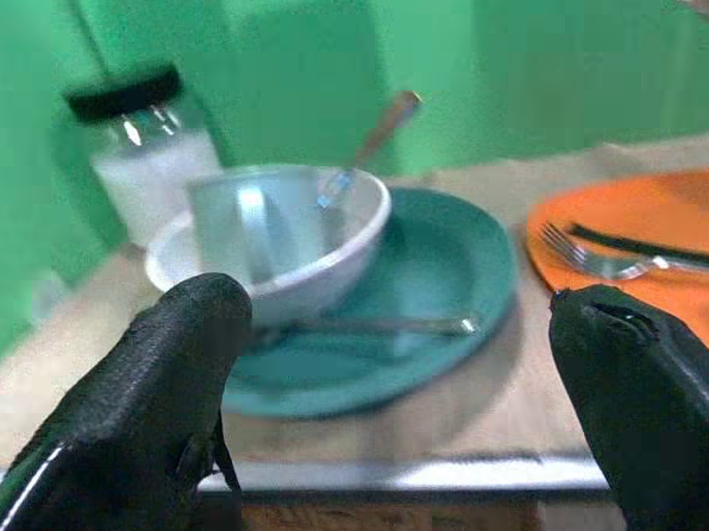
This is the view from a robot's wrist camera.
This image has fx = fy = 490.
**Question:** How far off is pixel (484, 242) from whoever took this picture? Give it in cm. Number only.
**Answer:** 30.1

**Question:** What's the distance to pixel (319, 20) from the camera position? Give it in cm. Number only.
**Answer:** 40.7

**Question:** What distance separates pixel (403, 162) from pixel (452, 83)? Give it in cm. Number only.
**Answer:** 8.6

**Question:** Which object has the greater depth, pixel (403, 162) or pixel (152, 122)?
**Answer:** pixel (403, 162)

**Question:** Depth to pixel (452, 83), please. Give it in cm. Number only.
**Answer:** 42.1

